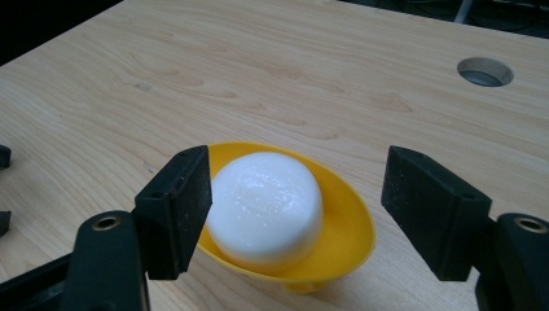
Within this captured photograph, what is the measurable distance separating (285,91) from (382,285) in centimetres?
20.0

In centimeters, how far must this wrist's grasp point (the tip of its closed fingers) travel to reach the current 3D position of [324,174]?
5.8

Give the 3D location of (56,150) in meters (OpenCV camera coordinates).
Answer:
(-0.217, -0.004, 0.278)

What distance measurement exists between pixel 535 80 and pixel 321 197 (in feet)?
0.868

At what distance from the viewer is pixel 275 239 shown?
13.5 centimetres

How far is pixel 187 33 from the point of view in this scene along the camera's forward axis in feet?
1.293

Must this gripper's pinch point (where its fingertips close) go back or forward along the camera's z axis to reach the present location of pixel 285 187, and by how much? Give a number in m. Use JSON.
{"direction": "forward", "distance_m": 0.039}

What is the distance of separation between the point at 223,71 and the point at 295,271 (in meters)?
0.251

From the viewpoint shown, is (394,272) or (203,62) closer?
(394,272)

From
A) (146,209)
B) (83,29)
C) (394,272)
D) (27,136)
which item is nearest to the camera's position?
(146,209)

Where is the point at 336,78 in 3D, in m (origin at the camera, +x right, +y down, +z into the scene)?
(0.066, -0.082, 0.302)

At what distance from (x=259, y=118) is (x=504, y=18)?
1.797 metres

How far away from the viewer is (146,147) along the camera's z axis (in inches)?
10.54

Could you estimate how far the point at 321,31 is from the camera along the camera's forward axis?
360mm

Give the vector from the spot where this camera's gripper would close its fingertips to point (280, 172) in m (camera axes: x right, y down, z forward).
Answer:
(-0.005, 0.003, 0.045)

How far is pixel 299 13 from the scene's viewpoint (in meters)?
0.395

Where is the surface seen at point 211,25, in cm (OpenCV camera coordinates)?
(-8.9, -18.6, 40.0)

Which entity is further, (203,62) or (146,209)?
(203,62)

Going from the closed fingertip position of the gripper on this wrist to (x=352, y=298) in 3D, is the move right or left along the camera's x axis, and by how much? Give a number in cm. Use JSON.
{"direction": "right", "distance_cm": 3.9}

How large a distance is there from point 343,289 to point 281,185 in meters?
0.082

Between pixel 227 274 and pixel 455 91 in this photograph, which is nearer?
pixel 227 274

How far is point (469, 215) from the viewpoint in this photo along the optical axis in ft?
0.219

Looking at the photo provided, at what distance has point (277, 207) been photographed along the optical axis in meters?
0.144

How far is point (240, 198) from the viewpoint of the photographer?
15.0 centimetres

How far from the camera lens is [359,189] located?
0.216 meters

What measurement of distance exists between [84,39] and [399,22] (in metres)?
0.444

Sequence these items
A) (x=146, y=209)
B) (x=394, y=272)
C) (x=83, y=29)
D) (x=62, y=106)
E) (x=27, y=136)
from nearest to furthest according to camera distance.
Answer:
(x=146, y=209) → (x=394, y=272) → (x=27, y=136) → (x=62, y=106) → (x=83, y=29)
